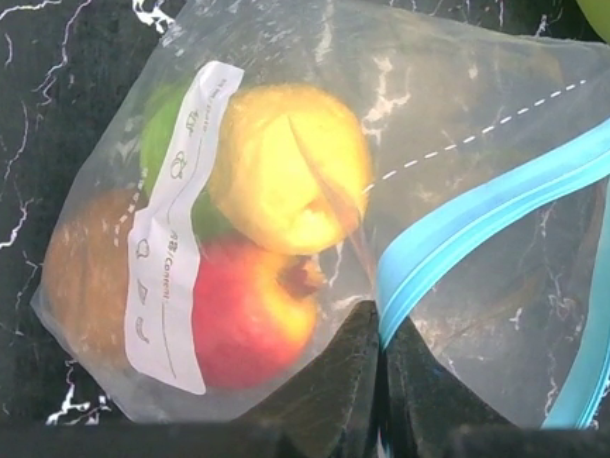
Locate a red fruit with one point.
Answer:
(248,310)

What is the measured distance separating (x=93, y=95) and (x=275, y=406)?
29.8 cm

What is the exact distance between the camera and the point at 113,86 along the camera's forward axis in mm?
348

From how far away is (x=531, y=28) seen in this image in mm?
369

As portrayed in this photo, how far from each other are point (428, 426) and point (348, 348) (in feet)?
0.125

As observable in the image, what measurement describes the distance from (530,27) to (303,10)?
143mm

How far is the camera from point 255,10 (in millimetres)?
343

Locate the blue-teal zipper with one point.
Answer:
(537, 190)

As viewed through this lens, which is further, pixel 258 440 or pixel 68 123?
pixel 68 123

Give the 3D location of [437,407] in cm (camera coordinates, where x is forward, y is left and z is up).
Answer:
(8.2, -1.8, -2.5)

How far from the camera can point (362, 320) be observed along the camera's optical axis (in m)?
0.129

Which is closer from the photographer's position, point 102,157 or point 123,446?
point 123,446

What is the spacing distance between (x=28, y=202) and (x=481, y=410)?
321mm

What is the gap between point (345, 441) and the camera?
7.1 centimetres

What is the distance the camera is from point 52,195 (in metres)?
0.351

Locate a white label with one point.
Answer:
(173, 240)

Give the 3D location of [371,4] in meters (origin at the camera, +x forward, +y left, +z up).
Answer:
(0.356, -0.040, 0.130)

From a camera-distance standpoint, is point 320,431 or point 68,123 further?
point 68,123

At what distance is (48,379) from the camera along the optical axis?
0.364m

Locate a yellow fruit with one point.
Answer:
[290,169]

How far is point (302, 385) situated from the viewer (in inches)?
3.70
